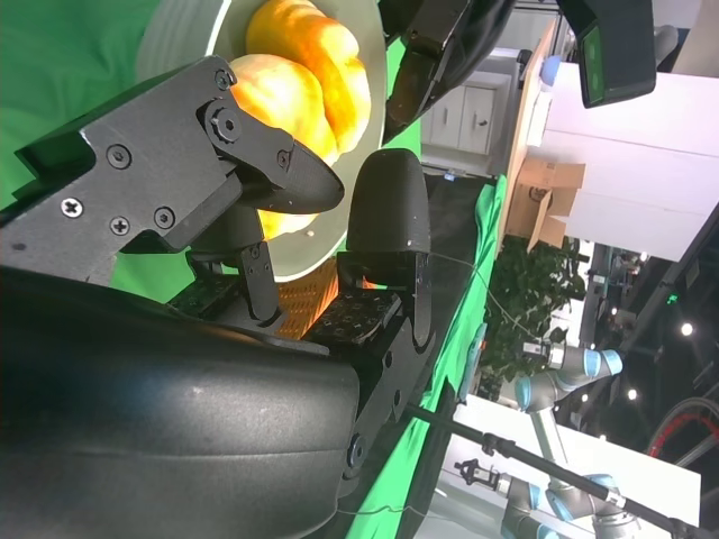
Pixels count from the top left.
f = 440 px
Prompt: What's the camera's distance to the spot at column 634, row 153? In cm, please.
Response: 231.7 centimeters.

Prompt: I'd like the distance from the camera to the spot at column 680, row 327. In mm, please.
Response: 5024 millimeters.

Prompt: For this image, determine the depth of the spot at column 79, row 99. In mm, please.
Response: 229 millimeters.

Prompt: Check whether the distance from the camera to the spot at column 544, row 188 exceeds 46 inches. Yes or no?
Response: Yes.

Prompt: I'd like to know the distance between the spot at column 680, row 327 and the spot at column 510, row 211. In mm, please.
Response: 3933 millimeters.

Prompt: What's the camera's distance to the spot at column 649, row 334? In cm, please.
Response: 511.5 centimeters.

